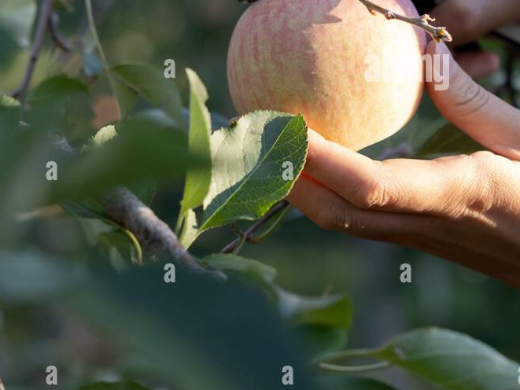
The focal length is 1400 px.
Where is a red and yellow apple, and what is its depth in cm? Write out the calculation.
Location: (330, 60)
Opposite edges: (230, 45), (422, 74)
Size in pixels = sqrt((422 - 230)^2 + (74 - 45)^2) = 194 px
Physical size: about 7.2 cm
Distance from the camera = focal length * physical size / size in pixels = 1400 * 7.2 / 194 = 52.0 cm
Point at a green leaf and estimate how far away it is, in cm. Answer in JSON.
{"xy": [460, 369], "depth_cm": 60.7}
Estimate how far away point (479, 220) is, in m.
0.547
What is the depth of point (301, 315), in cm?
63.7
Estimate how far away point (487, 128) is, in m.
0.561
